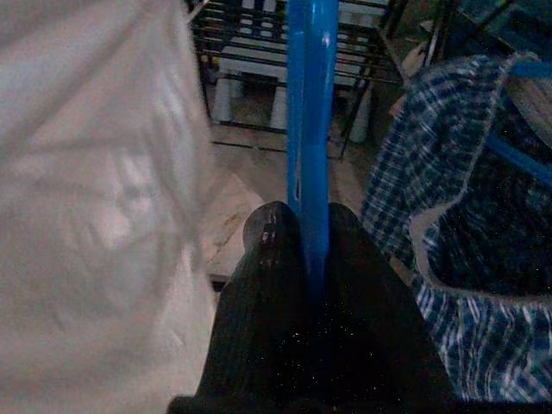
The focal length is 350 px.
Tell me the distance from the viewpoint to point (314, 297).
I'd estimate 2.7 inches.

What is the depth value of point (478, 136)?
I'd say 9.7 inches.

Tell me if point (349, 219) is beyond 2 inches from the camera. Write 1 for yes and 0 for no.
1

How far back from the lens is point (490, 92)?
The camera is 9.5 inches from point (490, 92).

Work out how far point (225, 222) is from the camera's viewpoint.
40.3 inches or so.

Range to point (377, 276)?
Point (377, 276) sits about 2.6 inches away.

